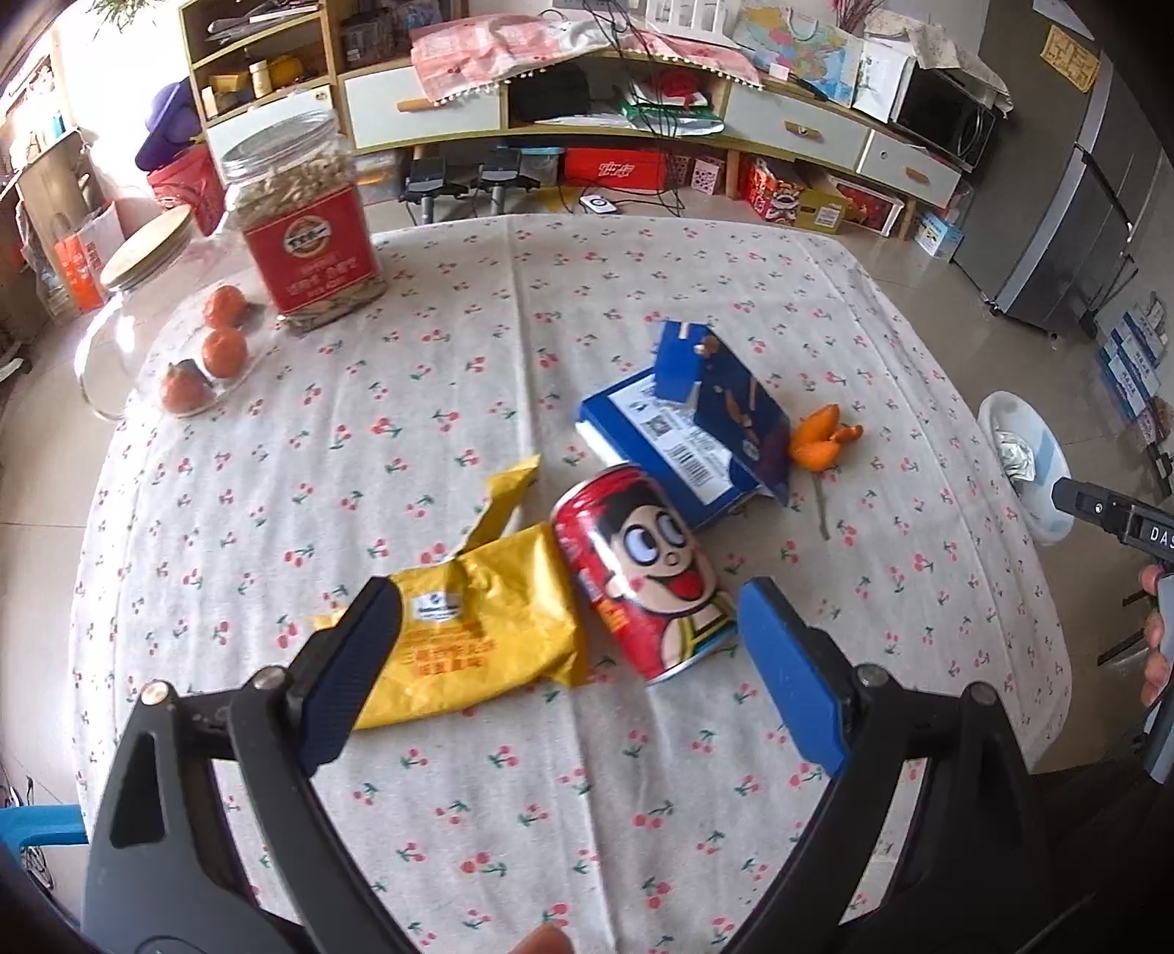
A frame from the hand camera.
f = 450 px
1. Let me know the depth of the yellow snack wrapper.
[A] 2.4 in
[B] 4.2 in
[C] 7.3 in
C
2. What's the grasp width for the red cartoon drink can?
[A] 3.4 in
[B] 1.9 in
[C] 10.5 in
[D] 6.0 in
B
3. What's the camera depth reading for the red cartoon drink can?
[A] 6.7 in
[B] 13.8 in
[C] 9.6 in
A
